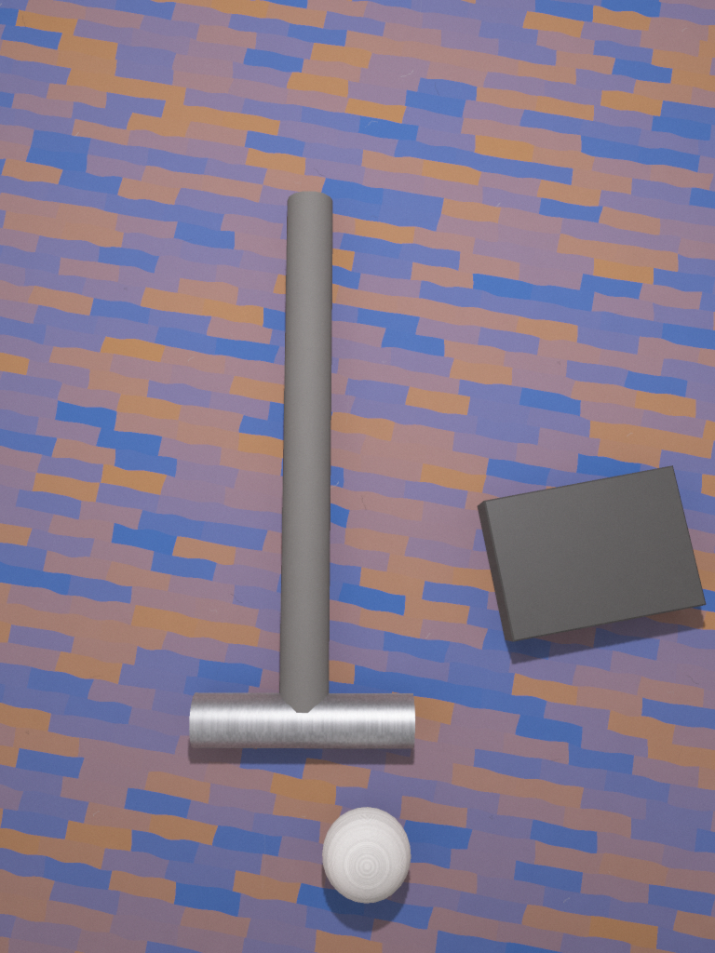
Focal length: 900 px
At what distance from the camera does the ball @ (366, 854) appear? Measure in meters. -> 0.416 meters.
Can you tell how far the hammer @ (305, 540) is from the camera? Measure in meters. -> 0.453 meters.
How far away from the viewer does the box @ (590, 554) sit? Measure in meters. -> 0.451 meters.
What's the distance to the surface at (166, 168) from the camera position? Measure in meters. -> 0.508 meters.
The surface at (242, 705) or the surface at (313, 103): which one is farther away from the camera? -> The surface at (313, 103).
